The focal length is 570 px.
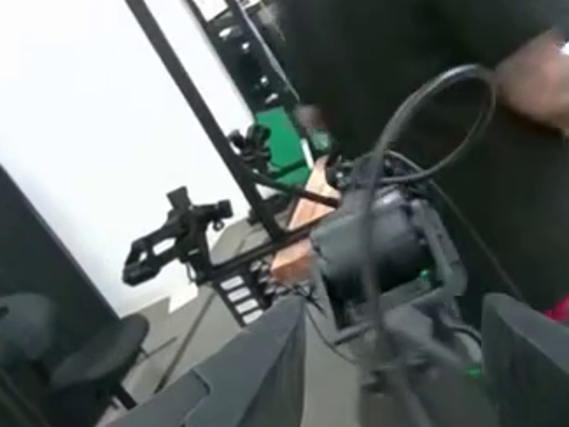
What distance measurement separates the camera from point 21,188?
368.3 centimetres

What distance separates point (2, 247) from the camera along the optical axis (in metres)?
3.274

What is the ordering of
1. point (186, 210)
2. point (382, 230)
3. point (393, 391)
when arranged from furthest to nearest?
point (186, 210)
point (382, 230)
point (393, 391)

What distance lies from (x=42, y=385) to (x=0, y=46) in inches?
80.67

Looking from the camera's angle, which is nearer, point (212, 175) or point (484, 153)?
point (484, 153)

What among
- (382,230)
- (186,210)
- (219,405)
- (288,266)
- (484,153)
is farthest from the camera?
(186,210)

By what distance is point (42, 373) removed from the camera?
2538 millimetres

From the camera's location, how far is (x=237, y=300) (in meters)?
1.757

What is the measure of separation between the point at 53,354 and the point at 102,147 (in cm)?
146.6

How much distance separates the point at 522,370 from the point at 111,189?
378.9 cm

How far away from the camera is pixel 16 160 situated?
3.641 meters

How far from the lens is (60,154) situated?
3648 mm

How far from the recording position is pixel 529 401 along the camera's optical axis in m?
0.082

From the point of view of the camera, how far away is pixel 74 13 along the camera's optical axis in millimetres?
3482

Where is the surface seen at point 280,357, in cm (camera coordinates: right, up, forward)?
(0.0, -2.0, 7.9)

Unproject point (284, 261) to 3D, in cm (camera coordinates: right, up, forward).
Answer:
(0.5, -13.4, 160.1)

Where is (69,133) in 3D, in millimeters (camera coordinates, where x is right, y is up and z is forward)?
(-1283, 479, 3628)

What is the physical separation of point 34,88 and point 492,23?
11.286 feet

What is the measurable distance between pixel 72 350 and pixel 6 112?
1602 millimetres

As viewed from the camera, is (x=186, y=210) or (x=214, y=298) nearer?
(x=186, y=210)

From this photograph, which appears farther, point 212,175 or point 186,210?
point 212,175

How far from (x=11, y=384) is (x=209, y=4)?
4103 mm

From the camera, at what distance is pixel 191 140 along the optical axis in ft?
11.855
